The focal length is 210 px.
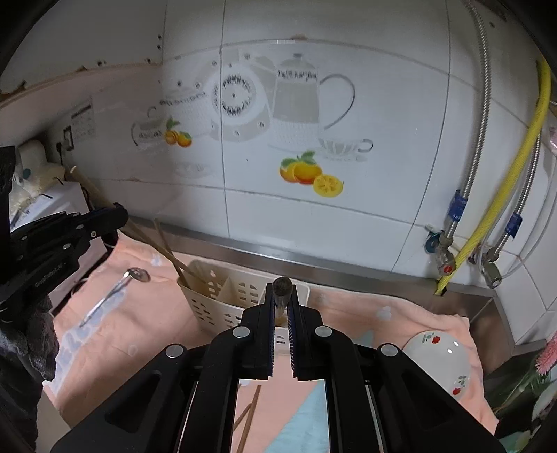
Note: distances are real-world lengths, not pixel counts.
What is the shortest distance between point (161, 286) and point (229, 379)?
0.478 metres

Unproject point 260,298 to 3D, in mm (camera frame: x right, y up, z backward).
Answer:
(-28, -99, -334)

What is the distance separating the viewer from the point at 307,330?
8.1cm

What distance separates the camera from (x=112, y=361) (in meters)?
0.277

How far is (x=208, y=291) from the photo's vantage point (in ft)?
1.204

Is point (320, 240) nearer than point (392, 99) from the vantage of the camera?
No

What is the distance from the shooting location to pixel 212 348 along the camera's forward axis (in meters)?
0.066

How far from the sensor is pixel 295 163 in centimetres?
30.7

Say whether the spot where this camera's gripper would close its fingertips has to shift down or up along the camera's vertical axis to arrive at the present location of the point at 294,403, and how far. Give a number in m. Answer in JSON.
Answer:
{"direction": "down", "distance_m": 0.237}

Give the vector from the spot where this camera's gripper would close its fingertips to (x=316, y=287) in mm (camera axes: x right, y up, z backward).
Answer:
(73, -60, -267)

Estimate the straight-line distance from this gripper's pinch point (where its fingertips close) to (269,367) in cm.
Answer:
6.5

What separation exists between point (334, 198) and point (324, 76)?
0.604ft

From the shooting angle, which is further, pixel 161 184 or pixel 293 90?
pixel 161 184

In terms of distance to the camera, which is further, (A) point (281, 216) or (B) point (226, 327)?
(A) point (281, 216)

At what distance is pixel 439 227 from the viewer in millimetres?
287

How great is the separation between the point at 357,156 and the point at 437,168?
0.129m

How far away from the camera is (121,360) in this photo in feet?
0.940

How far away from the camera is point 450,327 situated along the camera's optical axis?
0.320 meters

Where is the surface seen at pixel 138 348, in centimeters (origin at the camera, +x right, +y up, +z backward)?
(-27.6, -22.1, -31.7)

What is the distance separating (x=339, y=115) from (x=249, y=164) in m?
0.159

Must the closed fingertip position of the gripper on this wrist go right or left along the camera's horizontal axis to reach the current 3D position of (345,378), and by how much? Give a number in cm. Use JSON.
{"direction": "right", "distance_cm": 1.9}

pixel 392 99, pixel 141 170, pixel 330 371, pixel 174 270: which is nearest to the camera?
pixel 330 371

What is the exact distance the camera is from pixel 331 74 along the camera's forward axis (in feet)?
0.704

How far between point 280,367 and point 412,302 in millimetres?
288

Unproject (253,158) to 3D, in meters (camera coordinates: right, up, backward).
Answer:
(-0.037, 0.123, -0.319)

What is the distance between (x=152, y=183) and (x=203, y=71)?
0.876ft

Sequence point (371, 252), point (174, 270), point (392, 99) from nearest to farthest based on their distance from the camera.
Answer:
point (392, 99)
point (371, 252)
point (174, 270)
